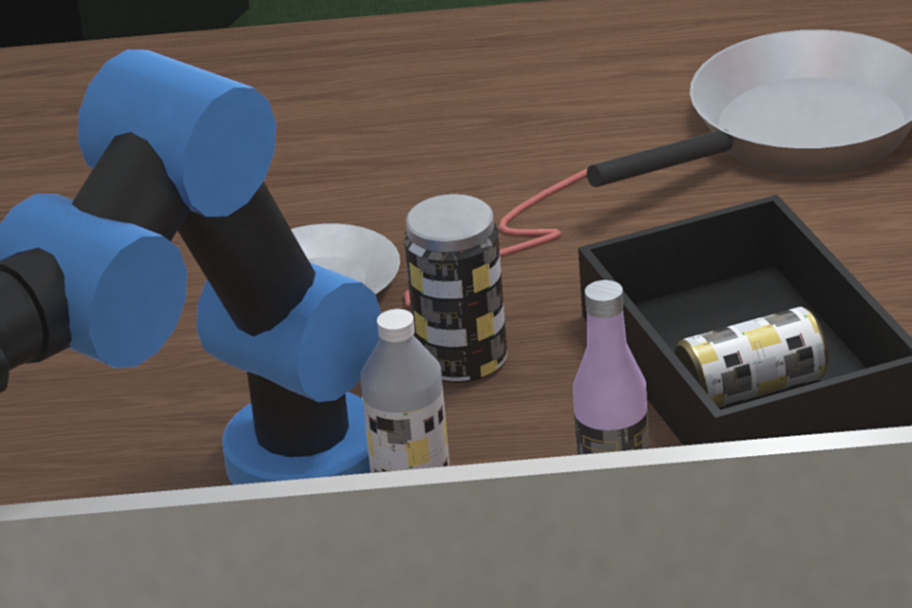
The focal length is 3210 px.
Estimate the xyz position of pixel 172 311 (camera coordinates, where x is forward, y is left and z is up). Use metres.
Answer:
(2.468, 0.218, -0.005)

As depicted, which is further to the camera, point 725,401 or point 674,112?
point 674,112

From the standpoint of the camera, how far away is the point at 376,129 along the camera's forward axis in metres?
3.279

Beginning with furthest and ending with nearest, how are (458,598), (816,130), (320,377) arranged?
(816,130) > (320,377) > (458,598)

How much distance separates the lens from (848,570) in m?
2.463

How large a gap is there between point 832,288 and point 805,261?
0.057 metres

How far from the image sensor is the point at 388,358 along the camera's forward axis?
8.724ft

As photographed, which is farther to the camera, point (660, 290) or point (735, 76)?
point (735, 76)

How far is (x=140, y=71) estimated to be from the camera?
2.511 metres

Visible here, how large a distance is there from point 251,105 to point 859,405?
60.3 cm

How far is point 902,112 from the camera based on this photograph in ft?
10.572

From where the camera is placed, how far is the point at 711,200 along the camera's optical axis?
10.219ft

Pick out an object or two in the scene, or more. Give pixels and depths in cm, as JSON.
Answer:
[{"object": "jar", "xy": [456, 285], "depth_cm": 282.2}, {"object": "can", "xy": [756, 356], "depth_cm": 278.5}]

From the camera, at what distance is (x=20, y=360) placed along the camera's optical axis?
7.869ft

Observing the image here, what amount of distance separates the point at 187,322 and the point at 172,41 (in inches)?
22.14

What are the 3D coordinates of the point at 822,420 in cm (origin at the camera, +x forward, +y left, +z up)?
(272.5, -31.1, -9.9)

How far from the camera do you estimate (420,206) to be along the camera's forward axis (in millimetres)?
2848

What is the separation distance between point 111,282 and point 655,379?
0.598 metres
